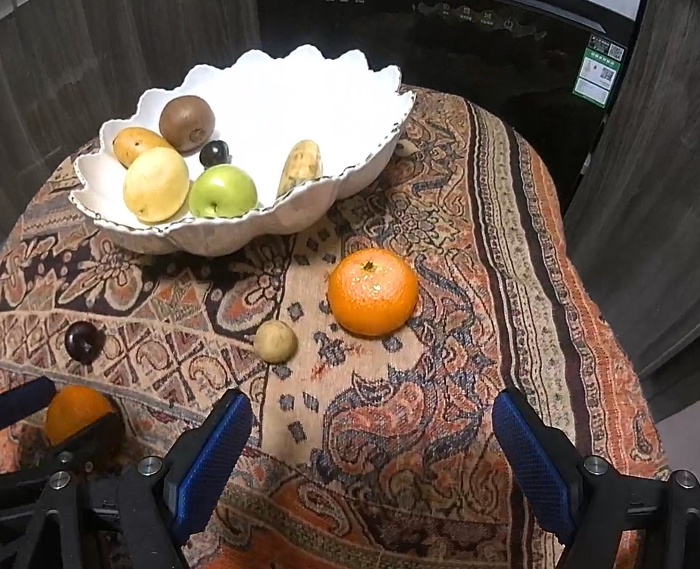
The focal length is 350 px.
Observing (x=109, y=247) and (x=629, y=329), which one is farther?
(x=629, y=329)

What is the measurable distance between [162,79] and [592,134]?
66.1cm

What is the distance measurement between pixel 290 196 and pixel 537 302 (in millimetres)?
158

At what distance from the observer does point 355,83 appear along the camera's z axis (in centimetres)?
29.7

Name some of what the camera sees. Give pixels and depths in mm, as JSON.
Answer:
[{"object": "small tan fruit", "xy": [275, 340], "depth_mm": 177}, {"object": "black built-in appliance", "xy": [452, 31], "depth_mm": 360}, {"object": "white scalloped bowl", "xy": [280, 213], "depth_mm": 180}, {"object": "dark plum", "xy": [83, 340], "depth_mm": 182}, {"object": "small table", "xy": [511, 256], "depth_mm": 226}]

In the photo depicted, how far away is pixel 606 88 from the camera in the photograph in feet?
0.94

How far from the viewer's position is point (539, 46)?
305mm

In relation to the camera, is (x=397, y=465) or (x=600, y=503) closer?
(x=600, y=503)

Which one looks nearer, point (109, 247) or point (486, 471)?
point (486, 471)

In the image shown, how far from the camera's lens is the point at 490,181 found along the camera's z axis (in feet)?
0.91

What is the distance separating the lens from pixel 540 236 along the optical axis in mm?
233

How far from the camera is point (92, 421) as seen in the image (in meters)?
0.14

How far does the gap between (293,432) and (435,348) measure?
8.7 centimetres

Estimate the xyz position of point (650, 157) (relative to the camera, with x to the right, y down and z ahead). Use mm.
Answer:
(367, -162, 298)

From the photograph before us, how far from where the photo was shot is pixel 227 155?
0.28 meters

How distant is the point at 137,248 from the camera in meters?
0.19

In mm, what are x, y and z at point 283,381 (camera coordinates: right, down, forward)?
(-35, 51, 181)

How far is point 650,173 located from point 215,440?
19.93 inches
